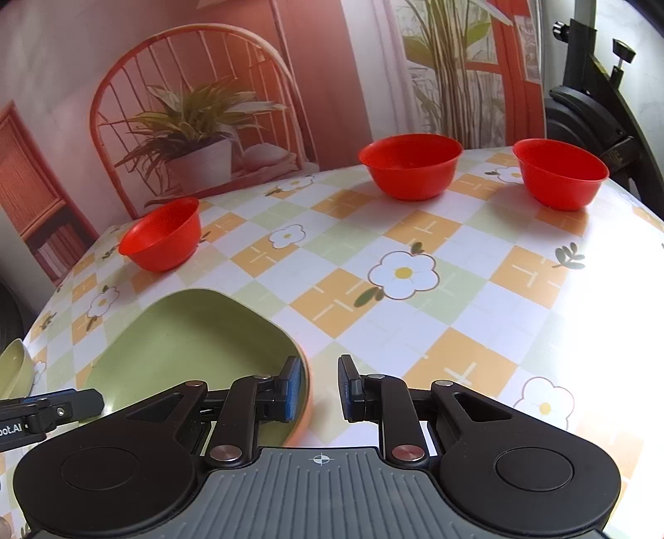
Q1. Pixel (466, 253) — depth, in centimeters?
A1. 25.6 centimeters

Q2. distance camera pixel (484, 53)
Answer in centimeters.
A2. 41.6 centimeters

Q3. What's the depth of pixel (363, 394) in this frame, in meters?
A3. 0.096 meters

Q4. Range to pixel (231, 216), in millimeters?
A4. 422 millimeters

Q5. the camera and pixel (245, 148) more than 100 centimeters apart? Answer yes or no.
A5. No

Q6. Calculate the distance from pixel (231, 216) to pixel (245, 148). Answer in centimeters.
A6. 22.3 centimeters

